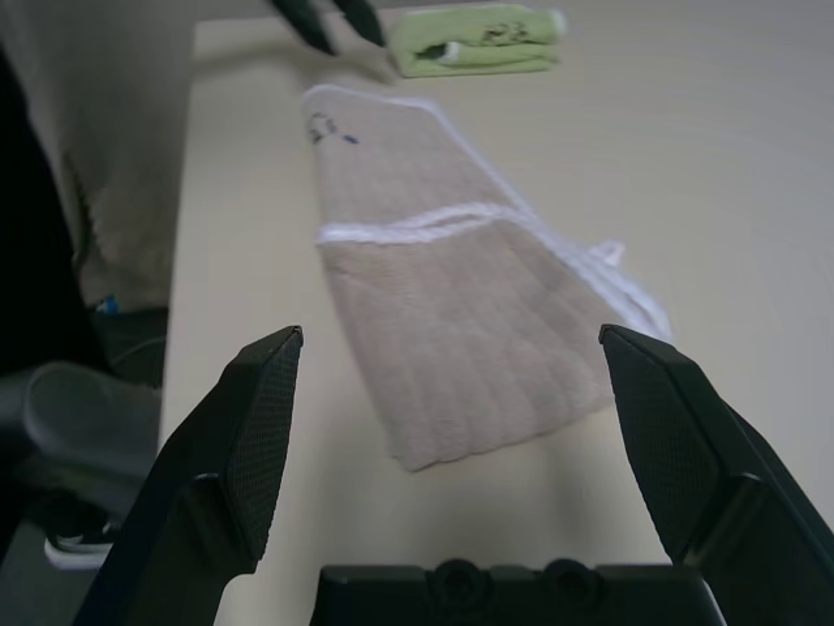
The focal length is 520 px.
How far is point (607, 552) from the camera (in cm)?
17.1
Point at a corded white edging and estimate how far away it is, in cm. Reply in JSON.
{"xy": [639, 309], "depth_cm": 24.2}
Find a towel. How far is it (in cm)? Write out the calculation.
Position in the image: (502, 38)
Endpoints: (388, 45), (561, 35)
Size in pixels = √((561 - 388)² + (45 - 35)²) = 173 px
True size ≈ 16.9 cm
Depth = focal length × true size / size in pixels = 520 × 16.9 / 173 = 50.8 cm
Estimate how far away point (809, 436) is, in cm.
19.7
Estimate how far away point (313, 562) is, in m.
0.172
